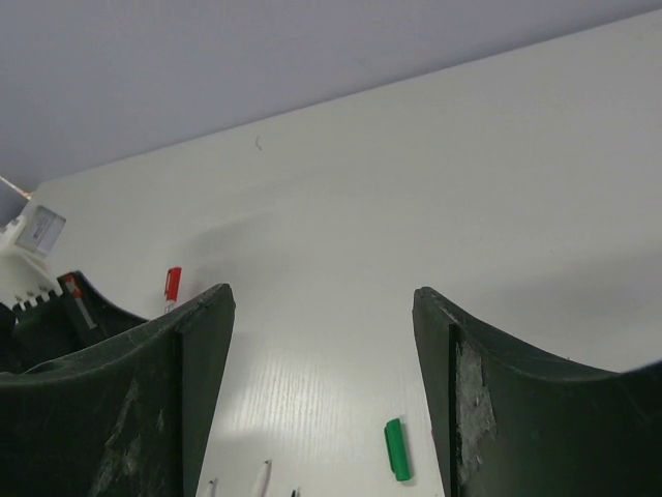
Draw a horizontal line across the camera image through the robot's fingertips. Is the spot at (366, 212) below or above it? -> Above.
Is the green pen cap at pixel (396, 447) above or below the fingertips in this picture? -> Below.
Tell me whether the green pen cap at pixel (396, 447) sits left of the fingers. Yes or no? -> No.
